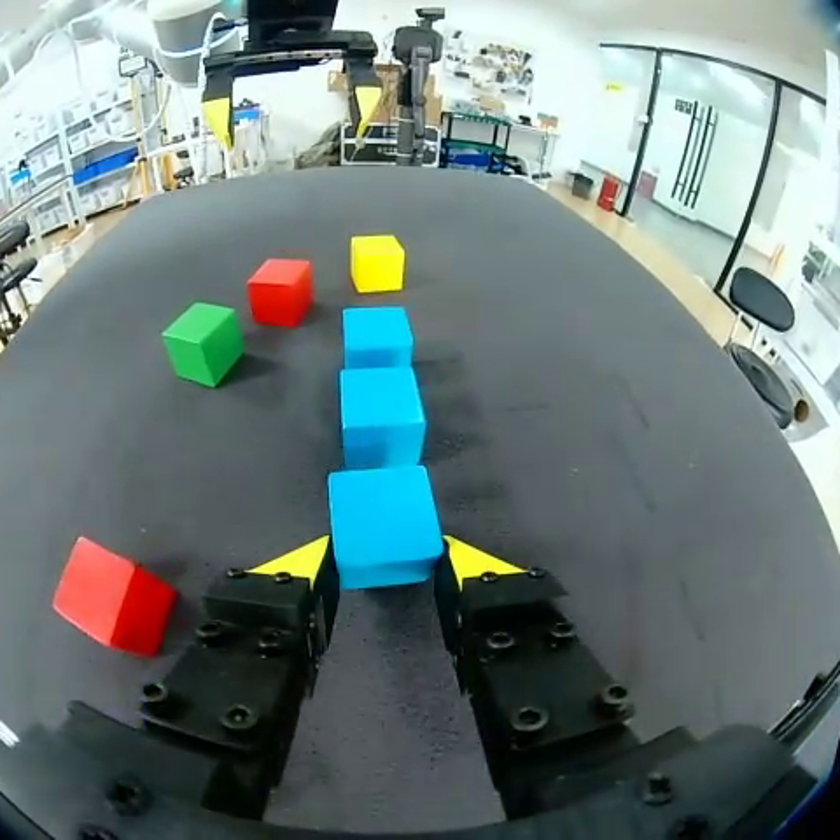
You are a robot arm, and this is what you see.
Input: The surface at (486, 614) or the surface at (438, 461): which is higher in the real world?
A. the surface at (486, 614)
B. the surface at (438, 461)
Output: A.
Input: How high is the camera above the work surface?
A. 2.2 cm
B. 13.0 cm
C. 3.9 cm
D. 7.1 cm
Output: B.
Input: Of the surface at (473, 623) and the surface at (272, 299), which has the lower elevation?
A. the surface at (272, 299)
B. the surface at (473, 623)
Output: A.
